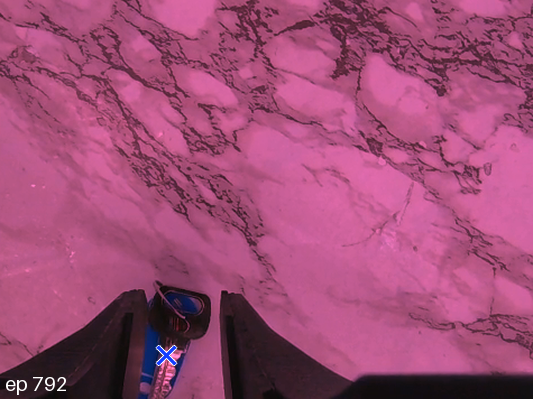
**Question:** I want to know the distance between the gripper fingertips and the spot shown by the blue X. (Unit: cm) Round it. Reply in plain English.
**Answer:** From the end effector fingertips to the spot shown by the blue X it is 3 centimeters.

